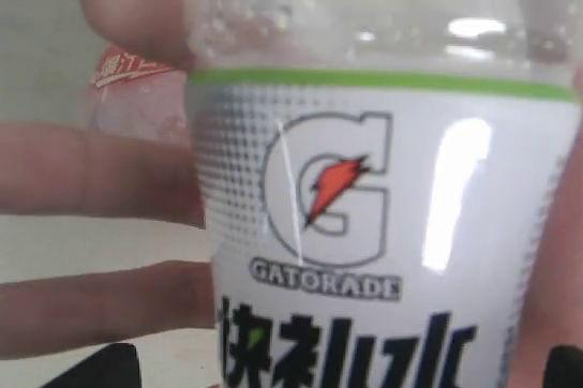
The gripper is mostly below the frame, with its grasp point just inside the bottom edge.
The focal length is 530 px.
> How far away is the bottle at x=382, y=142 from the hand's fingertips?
2.5 inches.
